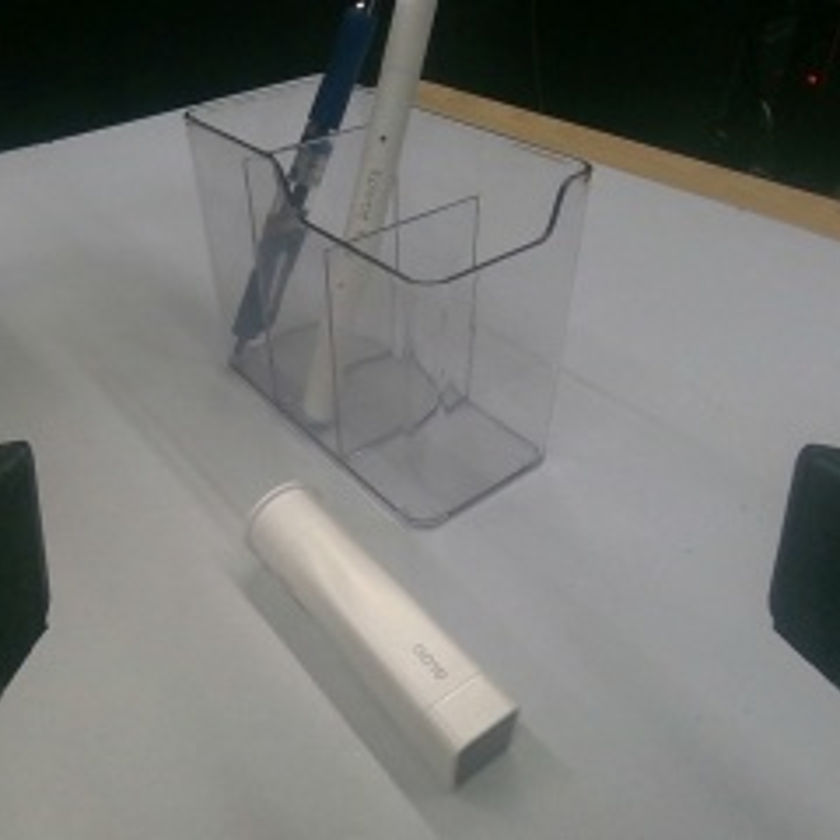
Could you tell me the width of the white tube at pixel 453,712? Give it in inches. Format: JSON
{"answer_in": 0.8}
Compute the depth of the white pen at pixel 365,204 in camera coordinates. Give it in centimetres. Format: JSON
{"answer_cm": 25.7}
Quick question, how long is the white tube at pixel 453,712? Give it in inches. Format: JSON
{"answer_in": 3.5}
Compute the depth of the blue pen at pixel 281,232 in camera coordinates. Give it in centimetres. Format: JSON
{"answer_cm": 22.9}
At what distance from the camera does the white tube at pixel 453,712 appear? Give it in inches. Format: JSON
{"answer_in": 6.6}
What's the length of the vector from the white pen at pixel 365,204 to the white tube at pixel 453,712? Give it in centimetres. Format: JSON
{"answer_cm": 16.4}
